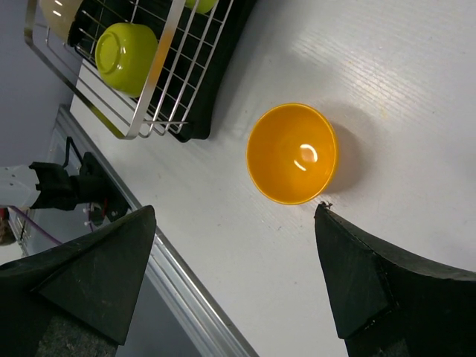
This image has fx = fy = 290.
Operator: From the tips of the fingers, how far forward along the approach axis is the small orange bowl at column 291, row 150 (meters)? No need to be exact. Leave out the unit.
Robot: 0.17
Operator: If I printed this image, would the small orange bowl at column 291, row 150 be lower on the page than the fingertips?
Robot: no
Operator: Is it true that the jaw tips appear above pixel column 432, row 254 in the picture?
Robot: yes
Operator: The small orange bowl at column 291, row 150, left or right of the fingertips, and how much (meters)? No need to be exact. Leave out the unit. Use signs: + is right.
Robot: 0.06
